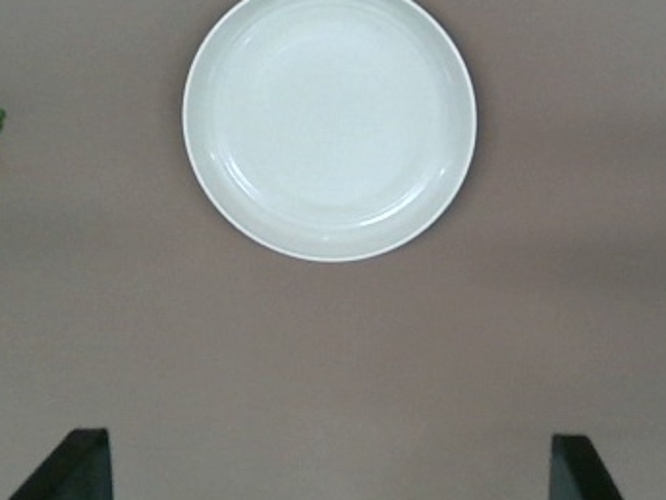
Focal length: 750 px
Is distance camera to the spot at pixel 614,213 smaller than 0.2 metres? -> no
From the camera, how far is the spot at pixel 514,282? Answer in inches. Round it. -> 22 inches
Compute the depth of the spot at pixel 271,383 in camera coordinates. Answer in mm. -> 614 millimetres
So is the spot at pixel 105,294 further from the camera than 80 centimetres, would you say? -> no
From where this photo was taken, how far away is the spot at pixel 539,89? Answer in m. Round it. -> 0.50 metres
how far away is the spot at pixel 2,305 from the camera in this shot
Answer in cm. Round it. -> 61 centimetres
